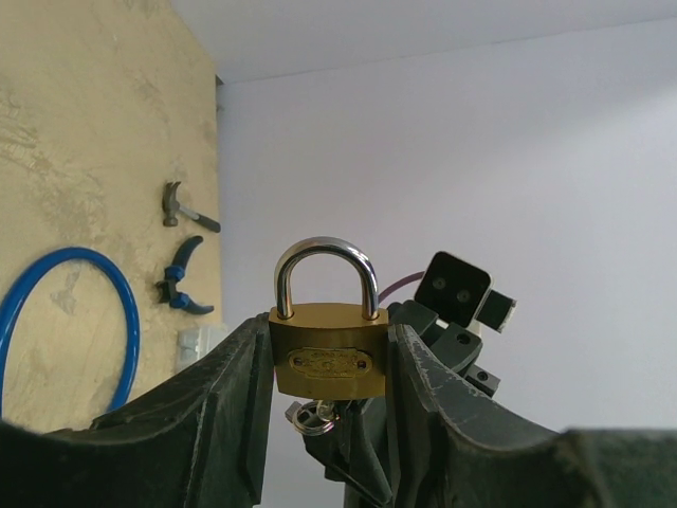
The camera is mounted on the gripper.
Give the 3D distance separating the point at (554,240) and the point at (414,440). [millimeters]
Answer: 747
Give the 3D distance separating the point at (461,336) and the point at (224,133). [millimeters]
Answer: 746
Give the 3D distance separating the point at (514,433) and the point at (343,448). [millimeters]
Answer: 144
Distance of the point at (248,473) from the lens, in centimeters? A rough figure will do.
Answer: 10
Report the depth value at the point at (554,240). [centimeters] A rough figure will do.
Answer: 74
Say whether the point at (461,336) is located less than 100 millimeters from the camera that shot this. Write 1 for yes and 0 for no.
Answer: 0
